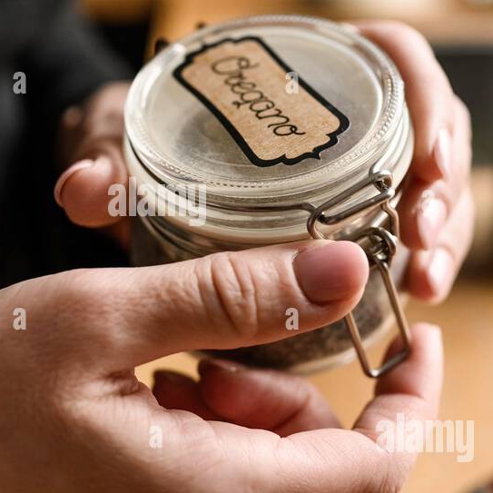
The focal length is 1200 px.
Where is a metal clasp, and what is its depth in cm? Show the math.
Pixel: (374, 257)
Edge pixels: (358, 183), (389, 370)
Apparent size = sqrt((389 - 358)^2 + (370 - 183)^2) = 190 px
Real size ≈ 4.7 cm
Depth = focal length * real size / apparent size = 1200 * 4.7 / 190 = 29.7 cm
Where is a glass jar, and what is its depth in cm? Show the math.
Pixel: (276, 164)
Edge pixels: (199, 30), (389, 367)
Apparent size = sqrt((389 - 199)^2 + (367 - 30)^2) = 387 px
Real size ≈ 10.0 cm
Depth = focal length * real size / apparent size = 1200 * 10.0 / 387 = 31.0 cm
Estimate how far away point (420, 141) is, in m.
0.328
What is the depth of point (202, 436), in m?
0.282
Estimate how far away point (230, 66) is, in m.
0.325
